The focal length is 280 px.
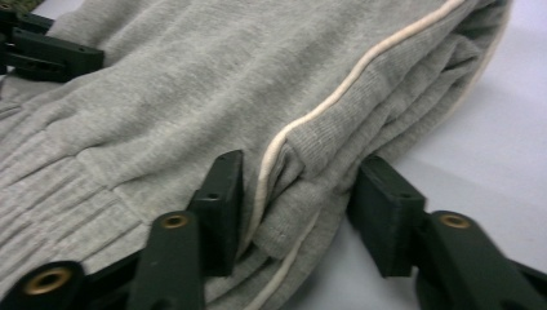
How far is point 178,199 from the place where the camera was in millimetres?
86

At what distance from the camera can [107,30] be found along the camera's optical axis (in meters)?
0.162

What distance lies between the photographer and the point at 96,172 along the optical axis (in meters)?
0.094

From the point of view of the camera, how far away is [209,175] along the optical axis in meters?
0.077

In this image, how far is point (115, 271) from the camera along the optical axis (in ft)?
0.195

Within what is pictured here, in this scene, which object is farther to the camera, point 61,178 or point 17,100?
point 17,100

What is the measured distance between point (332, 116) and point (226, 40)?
0.060 m

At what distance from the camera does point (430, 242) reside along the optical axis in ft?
0.203

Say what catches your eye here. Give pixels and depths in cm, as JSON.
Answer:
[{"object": "garment", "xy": [195, 84], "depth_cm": 10.2}]

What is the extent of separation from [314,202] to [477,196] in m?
0.065

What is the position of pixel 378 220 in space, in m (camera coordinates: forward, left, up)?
(0.074, -0.028, -0.017)

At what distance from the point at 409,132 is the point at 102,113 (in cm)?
11.0

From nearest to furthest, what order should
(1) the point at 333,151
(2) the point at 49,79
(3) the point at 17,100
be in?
(1) the point at 333,151
(3) the point at 17,100
(2) the point at 49,79

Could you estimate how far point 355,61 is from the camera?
0.268 ft

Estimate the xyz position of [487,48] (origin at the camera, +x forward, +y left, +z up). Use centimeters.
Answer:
(9.1, -7.0, 3.5)

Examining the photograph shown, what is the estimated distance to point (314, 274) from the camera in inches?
4.03

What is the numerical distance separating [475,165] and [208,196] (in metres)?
0.099
